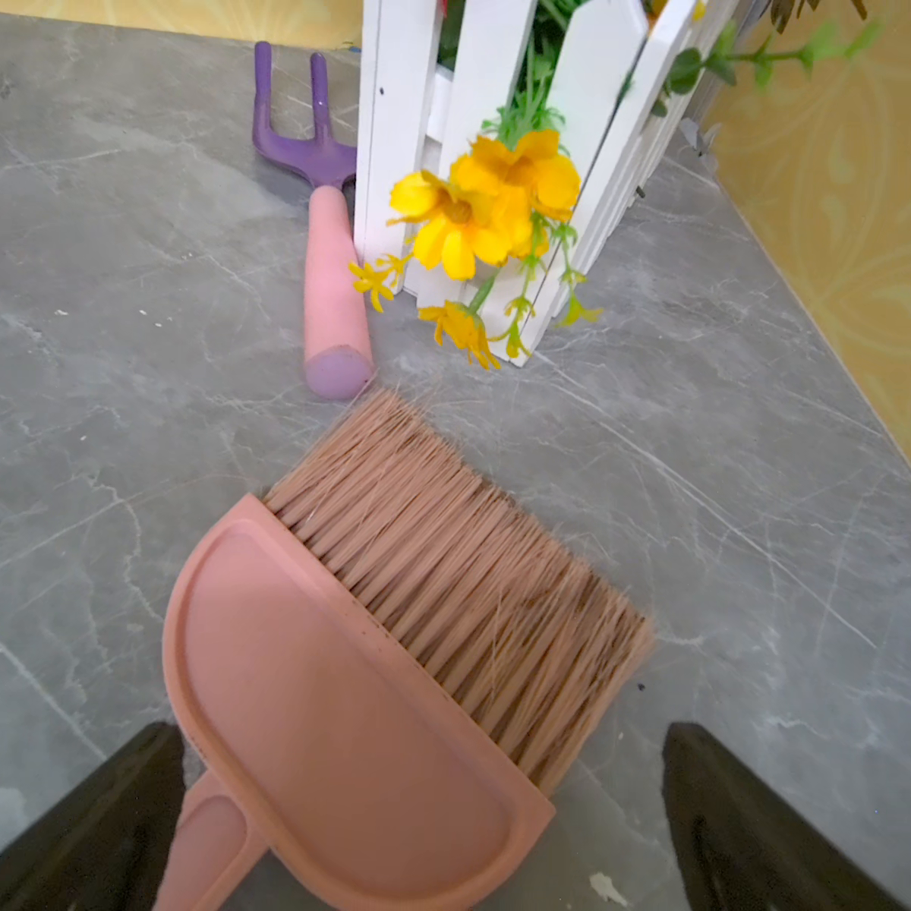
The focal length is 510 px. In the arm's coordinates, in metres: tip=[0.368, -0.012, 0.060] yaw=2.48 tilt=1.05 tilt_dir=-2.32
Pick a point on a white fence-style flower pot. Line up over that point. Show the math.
White fence-style flower pot: pixel (461, 118)
Going straight down, the gripper lands at: (380, 769)
Error right in the image ≈ 0.012 m
Error up in the image ≈ 0.168 m
Image right, in the arm's axes = (cos(yaw), sin(yaw)) = (cos(2.48), sin(2.48)) = (-0.789, 0.614)
Image up, in the arm's axes = (-sin(yaw), cos(yaw)) = (-0.614, -0.789)
Move = error right × image right + error up × image up = 0.012 × (-0.789, 0.614) + 0.168 × (-0.614, -0.789) = (-0.113, -0.125) m
New position = tip + move = (0.368, -0.012) + (-0.113, -0.125) = (0.255, -0.137) m
Distance to move = √((-0.113)² + (-0.125)²) = 0.169 m
Lined up before moving (within 0.02 m)? 0.169 ≥ 0.02, so no
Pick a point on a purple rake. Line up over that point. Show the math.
Purple rake: pixel (323, 159)
Going straight down, the gripper lands at: (380, 769)
Error right in the image ≈ -0.039 m
Error up in the image ≈ 0.257 m
Image right, in the arm's axes = (cos(yaw), sin(yaw)) = (cos(2.48), sin(2.48)) = (-0.789, 0.614)
Image up, in the arm's axes = (-sin(yaw), cos(yaw)) = (-0.614, -0.789)
Move = error right × image right + error up × image up = -0.039 × (-0.789, 0.614) + 0.257 × (-0.614, -0.789) = (-0.127, -0.227) m
New position = tip + move = (0.368, -0.012) + (-0.127, -0.227) = (0.241, -0.239) m
Distance to move = √((-0.127)² + (-0.227)²) = 0.260 m
Lined up before moving (within 0.02 m)? 0.260 ≥ 0.02, so no
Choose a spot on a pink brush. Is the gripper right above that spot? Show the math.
Pink brush: pixel (357, 709)
Going straight down, the gripper lands at: (380, 769)
Error right in the image ≈ -0.007 m
Error up in the image ≈ 0.014 m
Image right, in the arm's axes = (cos(yaw), sin(yaw)) = (cos(2.48), sin(2.48)) = (-0.789, 0.614)
Image up, in the arm's axes = (-sin(yaw), cos(yaw)) = (-0.614, -0.789)
Move = error right × image right + error up × image up = -0.007 × (-0.789, 0.614) + 0.014 × (-0.614, -0.789) = (-0.003, -0.015) m
New position = tip + move = (0.368, -0.012) + (-0.003, -0.015) = (0.365, -0.027) m
Distance to move = √((-0.003)² + (-0.015)²) = 0.015 m
Lined up (within 0.02 m)? 0.015 < 0.02, so yes
